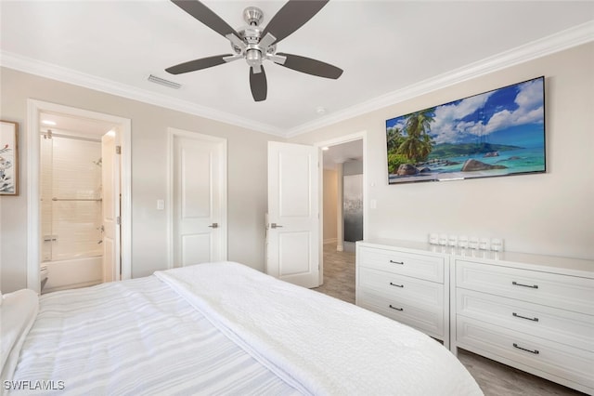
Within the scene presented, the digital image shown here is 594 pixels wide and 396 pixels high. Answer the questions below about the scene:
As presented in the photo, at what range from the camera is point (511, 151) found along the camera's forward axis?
2004mm

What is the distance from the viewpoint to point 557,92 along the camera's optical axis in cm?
188

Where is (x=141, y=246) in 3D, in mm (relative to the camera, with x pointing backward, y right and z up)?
(-2732, -1729, -542)

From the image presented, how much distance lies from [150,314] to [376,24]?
7.45ft

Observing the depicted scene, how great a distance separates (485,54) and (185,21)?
7.87 ft

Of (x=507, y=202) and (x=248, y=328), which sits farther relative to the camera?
(x=507, y=202)

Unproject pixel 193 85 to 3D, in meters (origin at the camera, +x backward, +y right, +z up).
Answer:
(-2.63, -1.11, 1.20)

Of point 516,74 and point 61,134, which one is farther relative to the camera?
point 61,134

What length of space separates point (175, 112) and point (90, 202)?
2580 mm

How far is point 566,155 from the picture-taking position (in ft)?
6.01

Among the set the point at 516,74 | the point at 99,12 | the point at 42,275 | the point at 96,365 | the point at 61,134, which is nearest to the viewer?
the point at 96,365

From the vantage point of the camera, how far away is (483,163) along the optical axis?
7.09 feet

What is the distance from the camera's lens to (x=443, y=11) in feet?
5.32

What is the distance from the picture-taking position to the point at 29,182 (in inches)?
84.9

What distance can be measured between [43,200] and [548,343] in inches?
235

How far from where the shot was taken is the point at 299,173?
357 cm

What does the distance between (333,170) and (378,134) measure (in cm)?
473

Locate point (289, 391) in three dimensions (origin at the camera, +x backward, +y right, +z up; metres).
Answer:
(-0.72, -0.02, -0.57)

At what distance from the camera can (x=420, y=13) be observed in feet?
5.38

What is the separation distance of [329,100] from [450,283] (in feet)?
7.57

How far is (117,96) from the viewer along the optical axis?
261 cm

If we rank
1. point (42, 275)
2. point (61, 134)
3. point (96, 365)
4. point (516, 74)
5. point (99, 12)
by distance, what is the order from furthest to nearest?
point (61, 134)
point (42, 275)
point (516, 74)
point (99, 12)
point (96, 365)

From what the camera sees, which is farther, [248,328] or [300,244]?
[300,244]
